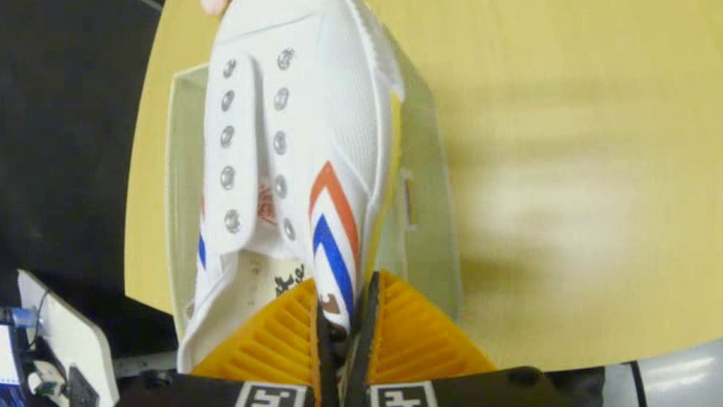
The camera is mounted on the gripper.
- Estimate the camera's range to the spot at pixel <665, 143>. Report lengths in centimeters. Reply in plain English.
- The picture puts the spot at pixel <665, 143> at a depth of 28.9 cm.
- i need the depth for the spot at pixel <187, 269>
Report lengths in centimeters. Reply in plain English.
- The spot at pixel <187, 269> lies at roughly 30.6 cm from the camera.
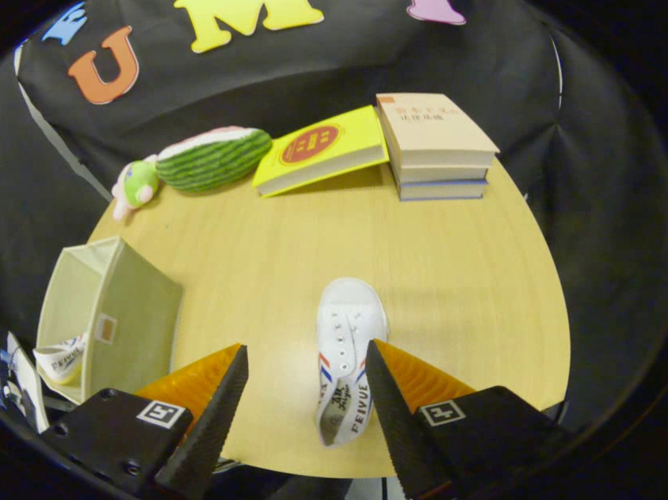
- Estimate the camera's range to the spot at pixel <421, 194>. Report lengths in centimeters. Reply in plain English.
- The picture puts the spot at pixel <421, 194> at a depth of 45.7 cm.
- i need the depth for the spot at pixel <166, 126>
Report lengths in centimeters. Reply in plain English.
- The spot at pixel <166, 126> lies at roughly 63.6 cm from the camera.
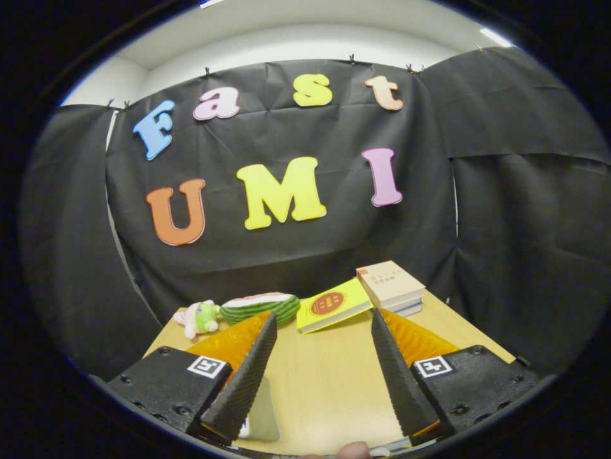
- Estimate the camera's range to the spot at pixel <210, 129>. Report lengths in centimeters. Reply in plain English.
- The picture puts the spot at pixel <210, 129> at a depth of 86.1 cm.
- i need the depth for the spot at pixel <291, 310>
Report lengths in centimeters. Reply in plain English.
- The spot at pixel <291, 310> lies at roughly 69.4 cm from the camera.
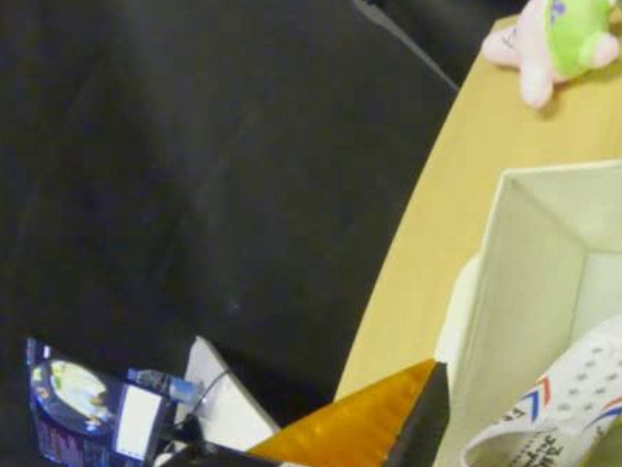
- Estimate the camera's range to the spot at pixel <298, 364>. Report lengths in centimeters. Reply in plain English.
- The picture puts the spot at pixel <298, 364> at a depth of 119.3 cm.
- i need the depth for the spot at pixel <343, 165>
Report lengths in centimeters. Reply in plain English.
- The spot at pixel <343, 165> lies at roughly 109.2 cm from the camera.
